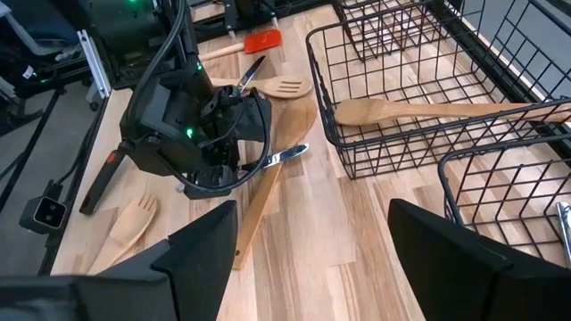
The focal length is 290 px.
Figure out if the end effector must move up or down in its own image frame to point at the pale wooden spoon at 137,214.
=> Down.
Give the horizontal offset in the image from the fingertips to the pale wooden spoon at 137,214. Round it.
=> 25 centimeters to the left.
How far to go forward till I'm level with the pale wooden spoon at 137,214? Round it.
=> Around 29 centimeters.
